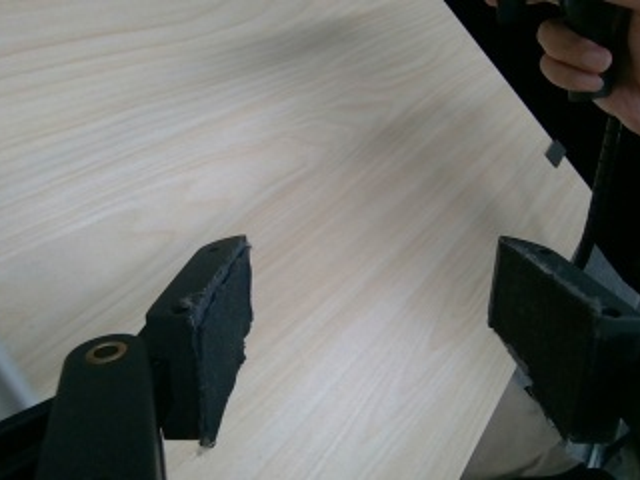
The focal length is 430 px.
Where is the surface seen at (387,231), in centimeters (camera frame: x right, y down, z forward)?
(5.2, -0.7, 33.1)

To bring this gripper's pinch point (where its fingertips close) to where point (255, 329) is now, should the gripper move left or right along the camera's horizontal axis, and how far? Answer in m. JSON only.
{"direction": "left", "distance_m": 0.051}

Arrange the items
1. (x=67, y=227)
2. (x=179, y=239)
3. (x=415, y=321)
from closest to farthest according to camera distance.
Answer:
(x=67, y=227) → (x=179, y=239) → (x=415, y=321)

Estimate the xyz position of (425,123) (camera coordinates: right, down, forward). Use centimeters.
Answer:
(9.9, -11.0, 40.5)

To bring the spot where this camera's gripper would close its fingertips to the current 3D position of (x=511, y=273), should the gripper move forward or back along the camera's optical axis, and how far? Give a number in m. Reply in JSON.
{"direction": "back", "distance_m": 0.020}

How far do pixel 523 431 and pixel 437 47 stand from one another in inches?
16.16

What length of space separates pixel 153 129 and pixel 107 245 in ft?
0.27

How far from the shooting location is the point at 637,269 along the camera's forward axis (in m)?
0.45

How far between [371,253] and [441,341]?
0.271 ft

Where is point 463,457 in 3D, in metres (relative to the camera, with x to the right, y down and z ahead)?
(0.096, 0.146, 0.287)

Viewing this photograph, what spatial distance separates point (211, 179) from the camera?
275 millimetres

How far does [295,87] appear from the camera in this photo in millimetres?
342

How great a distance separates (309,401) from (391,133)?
0.773 feet

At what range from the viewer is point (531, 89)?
22.03 inches

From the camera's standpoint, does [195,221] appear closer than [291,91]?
Yes

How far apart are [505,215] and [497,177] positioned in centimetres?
4.3

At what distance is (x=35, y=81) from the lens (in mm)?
245

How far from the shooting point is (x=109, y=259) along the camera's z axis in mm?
229

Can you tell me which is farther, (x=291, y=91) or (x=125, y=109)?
(x=291, y=91)

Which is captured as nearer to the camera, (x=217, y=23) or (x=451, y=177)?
(x=217, y=23)

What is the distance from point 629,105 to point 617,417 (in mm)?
275

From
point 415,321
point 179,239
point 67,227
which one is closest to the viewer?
point 67,227

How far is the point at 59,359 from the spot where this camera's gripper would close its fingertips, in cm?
16.8

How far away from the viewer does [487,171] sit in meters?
0.42

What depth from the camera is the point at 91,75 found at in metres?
0.26

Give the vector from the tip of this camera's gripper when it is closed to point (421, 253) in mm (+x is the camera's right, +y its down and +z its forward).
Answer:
(66, 4, 226)

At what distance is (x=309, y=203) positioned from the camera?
30.5cm
